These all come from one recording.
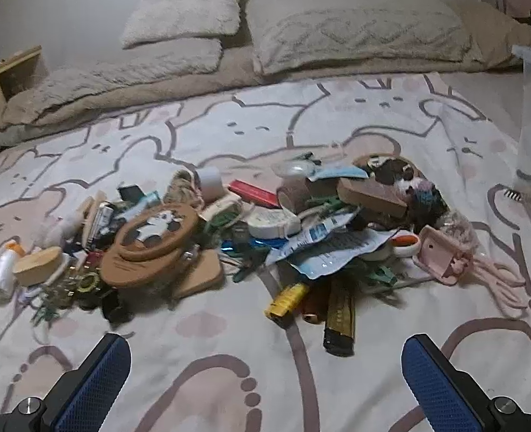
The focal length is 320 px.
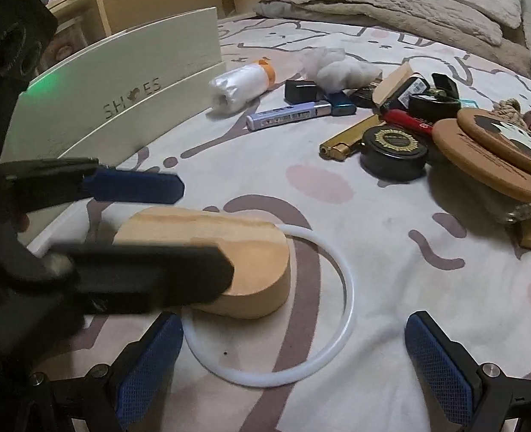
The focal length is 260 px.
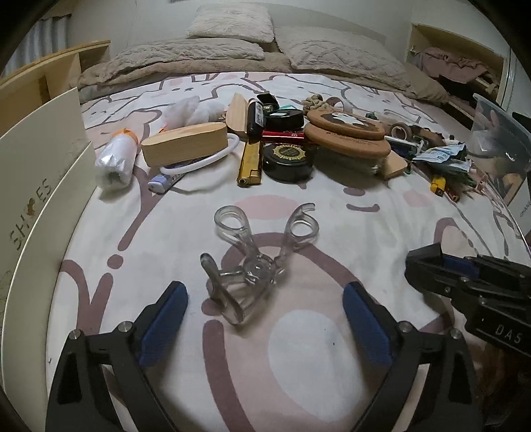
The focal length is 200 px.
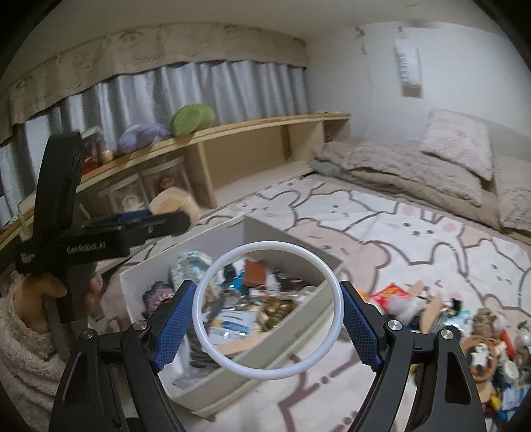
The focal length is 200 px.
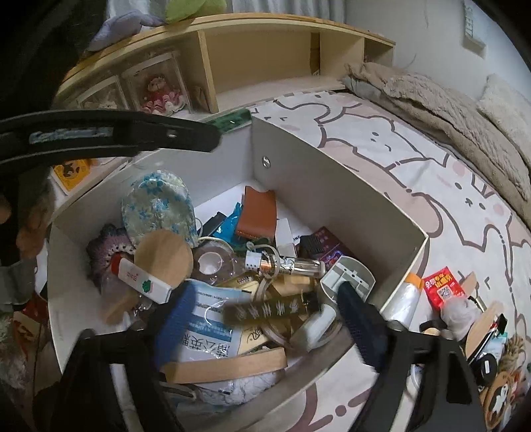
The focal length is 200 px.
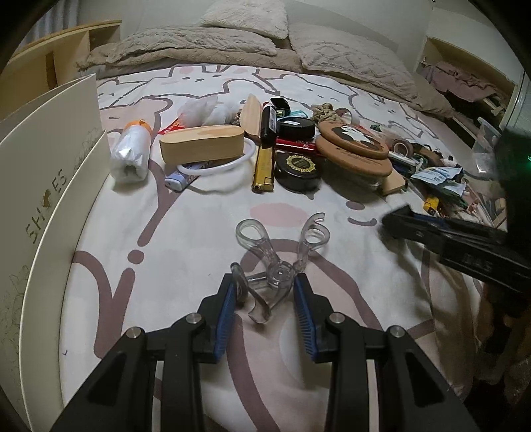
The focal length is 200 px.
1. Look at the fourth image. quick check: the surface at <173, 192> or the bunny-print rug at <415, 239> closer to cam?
The surface at <173, 192> is nearer.
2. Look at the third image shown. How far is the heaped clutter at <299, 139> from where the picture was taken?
19.3 cm or so.
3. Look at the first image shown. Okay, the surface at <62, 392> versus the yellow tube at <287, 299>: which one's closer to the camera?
Going with the surface at <62, 392>.
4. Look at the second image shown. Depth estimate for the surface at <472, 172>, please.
That's 10.6 cm.
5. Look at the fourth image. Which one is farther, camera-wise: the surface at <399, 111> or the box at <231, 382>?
I'd go with the surface at <399, 111>.
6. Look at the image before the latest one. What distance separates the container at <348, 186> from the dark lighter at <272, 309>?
13.5 cm
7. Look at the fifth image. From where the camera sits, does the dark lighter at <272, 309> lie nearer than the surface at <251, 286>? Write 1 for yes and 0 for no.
1
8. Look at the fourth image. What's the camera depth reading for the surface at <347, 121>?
Its depth is about 115.8 cm.
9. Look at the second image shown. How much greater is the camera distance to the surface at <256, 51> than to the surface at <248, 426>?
Something like 39.4 cm.
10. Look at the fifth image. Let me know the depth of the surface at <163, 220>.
About 21.4 cm from the camera.
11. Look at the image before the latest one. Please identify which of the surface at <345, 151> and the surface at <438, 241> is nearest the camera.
It's the surface at <438, 241>.
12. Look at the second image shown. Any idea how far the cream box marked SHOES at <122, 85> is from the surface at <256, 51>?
Close to 36.4 cm.
